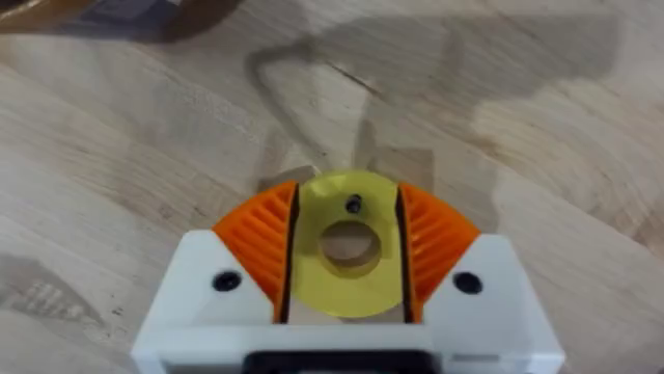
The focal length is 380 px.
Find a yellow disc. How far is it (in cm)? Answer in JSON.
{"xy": [356, 291], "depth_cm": 22.5}
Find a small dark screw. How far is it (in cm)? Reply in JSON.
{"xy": [354, 203], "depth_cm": 21.0}
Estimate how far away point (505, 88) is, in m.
0.210
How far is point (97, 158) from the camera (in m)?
0.232
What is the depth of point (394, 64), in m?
0.210
